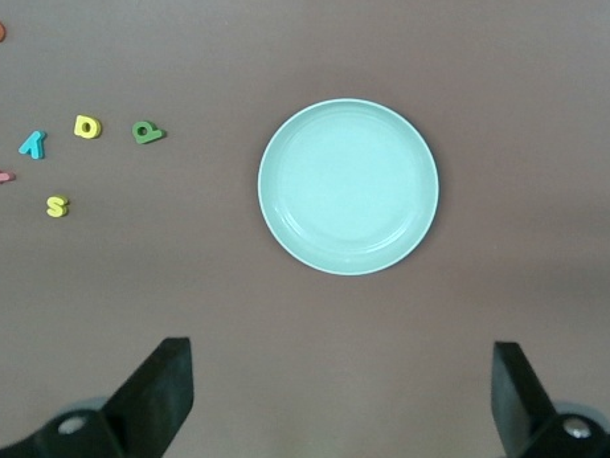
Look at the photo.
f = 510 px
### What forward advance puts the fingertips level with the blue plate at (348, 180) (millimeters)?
422

